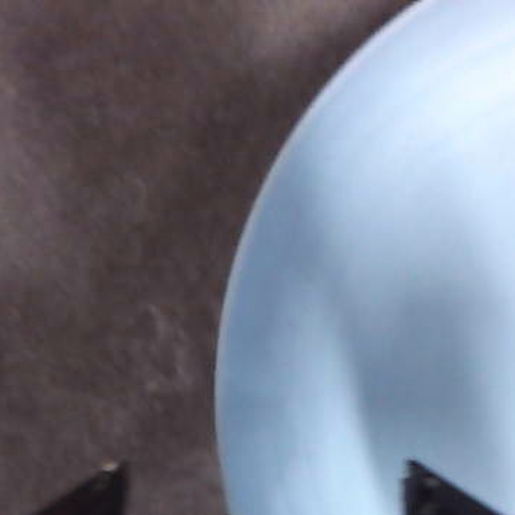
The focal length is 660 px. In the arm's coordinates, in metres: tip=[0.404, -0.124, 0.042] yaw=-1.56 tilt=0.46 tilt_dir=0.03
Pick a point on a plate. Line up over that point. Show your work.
Plate: pixel (488, 323)
Spot straight below the gripper: (265, 479)
Error right in the picture ~ 0.053 m
Error up in the picture ~ 0.036 m
Picture right, in the arm's axes = (cos(yaw), sin(yaw)) = (cos(-1.56), sin(-1.56)) = (0.011, -1.000)
Picture up, in the arm's axes = (-sin(yaw), cos(yaw)) = (1.000, 0.011)
Move = error right * picture right + error up * picture up = 0.053 * (0.011, -1.000) + 0.036 * (1.000, 0.011) = (0.037, -0.053) m
Target = tip + move = (0.404, -0.124) + (0.037, -0.053) = (0.441, -0.177) m
Distance to move = sqrt(0.037**2 + (-0.053)**2) = 0.065 m
Lined up before the move (within 0.02 m)? 0.065 >= 0.02, so no
